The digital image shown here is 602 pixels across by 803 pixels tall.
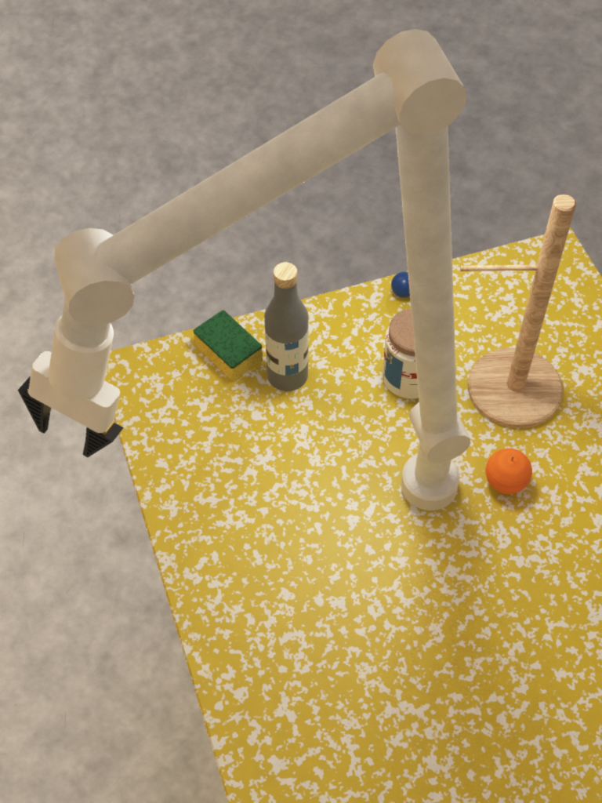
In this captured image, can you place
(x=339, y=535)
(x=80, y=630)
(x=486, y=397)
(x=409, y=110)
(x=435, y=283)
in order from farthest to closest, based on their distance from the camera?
(x=80, y=630) → (x=486, y=397) → (x=339, y=535) → (x=435, y=283) → (x=409, y=110)

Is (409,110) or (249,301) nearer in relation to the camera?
(409,110)

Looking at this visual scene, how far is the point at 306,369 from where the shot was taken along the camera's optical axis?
163.7 cm

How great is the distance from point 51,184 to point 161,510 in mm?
1533

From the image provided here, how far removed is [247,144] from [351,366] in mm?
1400

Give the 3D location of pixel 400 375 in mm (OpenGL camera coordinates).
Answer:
(139, 37, -1599)

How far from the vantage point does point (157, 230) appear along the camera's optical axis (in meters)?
0.979

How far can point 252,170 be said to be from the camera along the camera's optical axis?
0.960 metres

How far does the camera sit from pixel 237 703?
1397 mm

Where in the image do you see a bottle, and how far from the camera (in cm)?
[286, 332], 153.8 cm

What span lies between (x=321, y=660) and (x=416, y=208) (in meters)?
0.630

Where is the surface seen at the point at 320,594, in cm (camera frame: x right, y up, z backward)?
(2.5, -24.8, -147.7)

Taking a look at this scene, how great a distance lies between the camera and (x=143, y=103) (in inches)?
118.48

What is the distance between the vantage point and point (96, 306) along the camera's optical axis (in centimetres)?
100.0

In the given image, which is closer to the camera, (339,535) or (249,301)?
(339,535)

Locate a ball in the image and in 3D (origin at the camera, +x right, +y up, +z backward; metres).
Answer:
(400,285), at (0.150, 0.175, -1.718)

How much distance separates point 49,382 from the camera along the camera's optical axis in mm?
1110

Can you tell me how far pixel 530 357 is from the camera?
1568 millimetres

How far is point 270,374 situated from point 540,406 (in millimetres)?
385
